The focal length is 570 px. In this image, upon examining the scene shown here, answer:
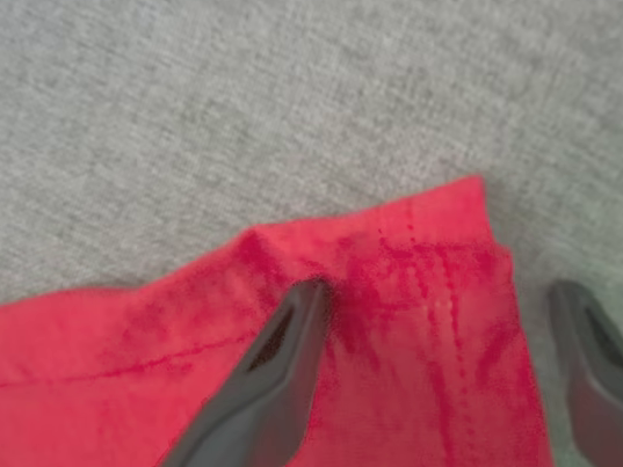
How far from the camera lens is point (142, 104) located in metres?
0.107

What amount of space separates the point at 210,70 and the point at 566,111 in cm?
6.0

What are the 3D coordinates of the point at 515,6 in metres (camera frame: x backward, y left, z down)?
(-0.089, -0.033, -0.037)

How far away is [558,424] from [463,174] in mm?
46

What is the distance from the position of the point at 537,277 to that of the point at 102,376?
8.0cm

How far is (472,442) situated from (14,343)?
0.086 meters

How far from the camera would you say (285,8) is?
0.099 metres

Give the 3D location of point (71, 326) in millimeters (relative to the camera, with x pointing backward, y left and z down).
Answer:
(-112, 43, 17)

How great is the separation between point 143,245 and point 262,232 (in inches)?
0.88

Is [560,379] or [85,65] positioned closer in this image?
[560,379]

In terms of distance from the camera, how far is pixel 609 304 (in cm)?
8.7

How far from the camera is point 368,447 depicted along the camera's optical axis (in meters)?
0.098

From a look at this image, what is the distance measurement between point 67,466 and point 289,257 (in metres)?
0.060

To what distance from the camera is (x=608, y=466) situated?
71 mm

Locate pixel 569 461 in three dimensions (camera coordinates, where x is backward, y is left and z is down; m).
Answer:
(-0.090, -0.044, 0.040)

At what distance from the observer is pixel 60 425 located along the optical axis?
0.376 feet

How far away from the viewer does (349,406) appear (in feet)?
0.323

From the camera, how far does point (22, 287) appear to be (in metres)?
0.116

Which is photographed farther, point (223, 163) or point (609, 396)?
point (223, 163)

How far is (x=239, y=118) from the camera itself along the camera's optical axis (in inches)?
4.02
